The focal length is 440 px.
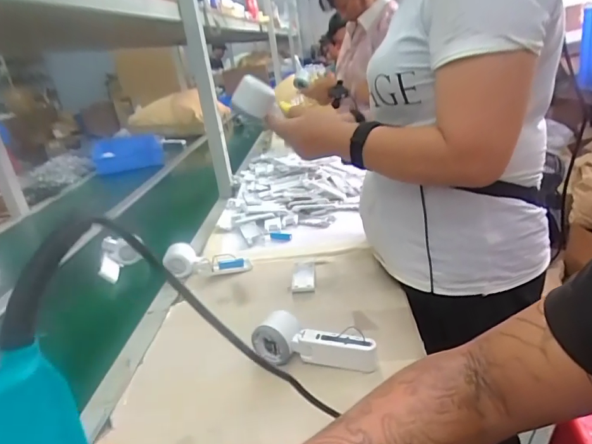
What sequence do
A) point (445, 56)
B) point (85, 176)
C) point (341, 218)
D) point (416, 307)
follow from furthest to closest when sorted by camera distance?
point (85, 176), point (341, 218), point (416, 307), point (445, 56)

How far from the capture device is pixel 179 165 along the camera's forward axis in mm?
2055

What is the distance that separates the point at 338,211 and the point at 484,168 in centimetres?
51.9

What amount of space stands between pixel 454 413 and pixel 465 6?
43.8cm

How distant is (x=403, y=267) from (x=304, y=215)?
1.222ft

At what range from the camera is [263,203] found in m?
1.086

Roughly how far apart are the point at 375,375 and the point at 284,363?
0.120 meters

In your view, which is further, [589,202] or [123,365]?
[589,202]

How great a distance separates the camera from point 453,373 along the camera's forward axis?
0.347 meters

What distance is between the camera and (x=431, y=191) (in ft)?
2.039

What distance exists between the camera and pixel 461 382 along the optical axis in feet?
1.121

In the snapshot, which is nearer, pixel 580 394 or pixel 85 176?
pixel 580 394

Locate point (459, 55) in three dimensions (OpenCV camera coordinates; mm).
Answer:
(187, -190, 498)

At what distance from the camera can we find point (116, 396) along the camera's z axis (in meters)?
0.570

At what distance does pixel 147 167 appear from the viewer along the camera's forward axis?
6.153 feet

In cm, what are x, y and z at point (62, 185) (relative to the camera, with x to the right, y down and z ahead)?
(-91.8, -14.4, 171.9)

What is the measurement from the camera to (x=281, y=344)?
0.580 m

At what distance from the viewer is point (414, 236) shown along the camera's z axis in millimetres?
663

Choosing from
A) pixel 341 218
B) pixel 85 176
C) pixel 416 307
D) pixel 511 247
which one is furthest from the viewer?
pixel 85 176

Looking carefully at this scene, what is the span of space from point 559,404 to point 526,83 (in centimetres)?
34.1

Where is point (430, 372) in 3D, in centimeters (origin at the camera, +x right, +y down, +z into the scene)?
(10.8, 12.0, 35.1)

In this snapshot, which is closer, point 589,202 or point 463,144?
point 463,144

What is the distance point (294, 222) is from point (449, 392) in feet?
2.264
